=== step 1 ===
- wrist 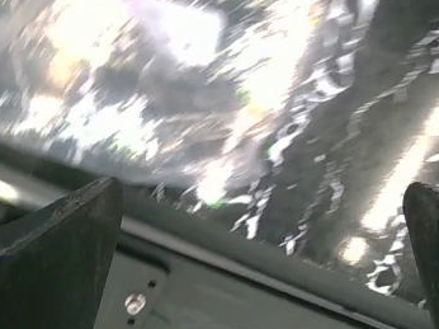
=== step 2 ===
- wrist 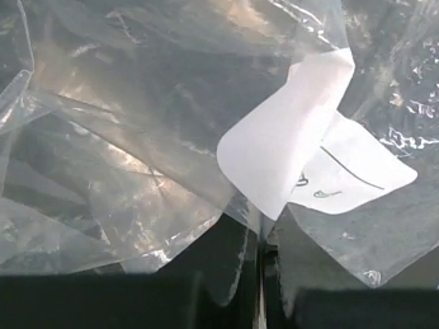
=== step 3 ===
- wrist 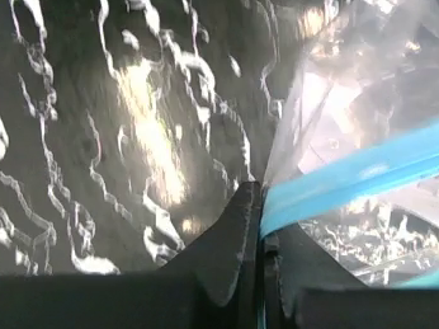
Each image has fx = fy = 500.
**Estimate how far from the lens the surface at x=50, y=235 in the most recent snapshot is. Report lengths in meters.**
0.374

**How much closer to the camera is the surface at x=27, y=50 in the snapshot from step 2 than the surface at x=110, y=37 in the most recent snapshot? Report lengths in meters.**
0.051

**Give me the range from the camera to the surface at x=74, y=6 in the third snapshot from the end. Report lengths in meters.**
0.315

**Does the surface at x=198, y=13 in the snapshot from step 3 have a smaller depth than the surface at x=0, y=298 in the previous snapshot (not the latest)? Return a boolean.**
false

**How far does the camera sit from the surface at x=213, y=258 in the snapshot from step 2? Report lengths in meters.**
0.091

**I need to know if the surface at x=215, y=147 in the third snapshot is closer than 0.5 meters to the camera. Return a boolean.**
true

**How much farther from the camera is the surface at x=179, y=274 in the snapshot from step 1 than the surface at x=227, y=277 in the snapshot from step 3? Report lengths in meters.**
0.318

